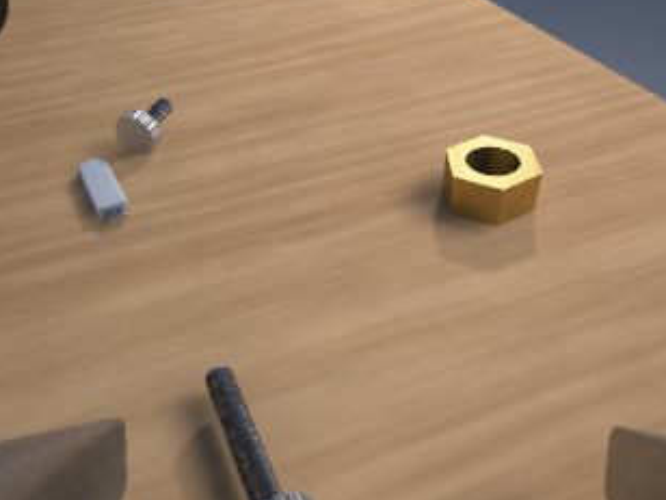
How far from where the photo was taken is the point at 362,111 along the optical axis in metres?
0.295

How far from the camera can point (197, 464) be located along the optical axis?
15.7 cm

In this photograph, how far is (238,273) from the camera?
0.211 m

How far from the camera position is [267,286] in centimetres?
20.6

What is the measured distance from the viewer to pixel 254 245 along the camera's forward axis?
0.222 meters

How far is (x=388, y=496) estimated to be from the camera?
148 mm

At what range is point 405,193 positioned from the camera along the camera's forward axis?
0.796ft

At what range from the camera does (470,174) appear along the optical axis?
221 millimetres

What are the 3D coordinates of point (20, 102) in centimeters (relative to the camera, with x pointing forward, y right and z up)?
(31.8, -16.6, 7.8)

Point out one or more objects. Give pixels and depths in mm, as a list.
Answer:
- nut [491,191]: 216 mm
- plug [102,191]: 242 mm

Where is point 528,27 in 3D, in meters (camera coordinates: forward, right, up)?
(0.365, 0.117, 0.134)
